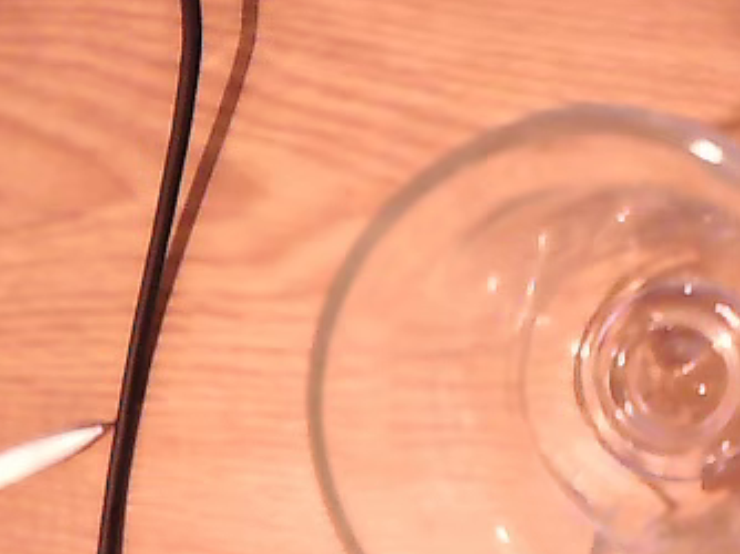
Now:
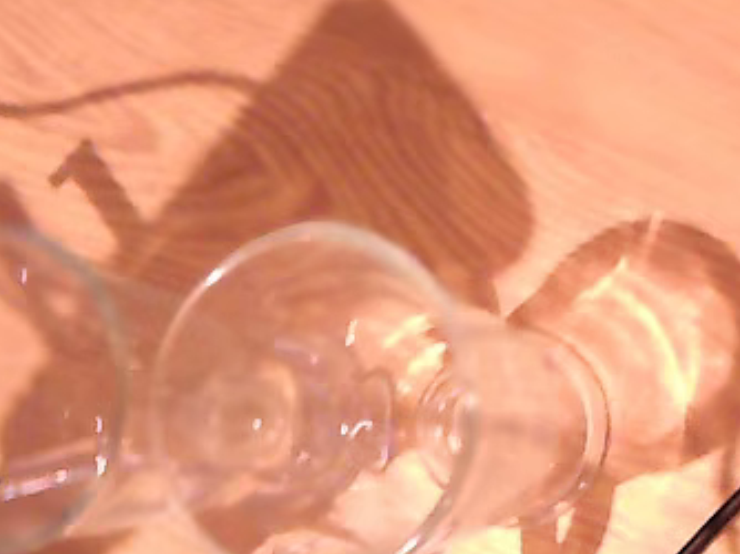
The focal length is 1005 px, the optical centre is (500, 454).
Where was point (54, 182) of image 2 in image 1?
out of view
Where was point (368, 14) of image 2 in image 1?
out of view
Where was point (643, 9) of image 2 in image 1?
out of view
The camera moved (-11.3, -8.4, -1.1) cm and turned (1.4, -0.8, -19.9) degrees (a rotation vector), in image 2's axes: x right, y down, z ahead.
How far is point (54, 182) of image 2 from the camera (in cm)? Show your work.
Same point in image 1: out of view, so can't triangulate
Depth by eye: about 33.0 cm
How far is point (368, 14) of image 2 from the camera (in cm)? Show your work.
Same point in image 1: out of view, so can't triangulate
Depth by eye: about 29.4 cm
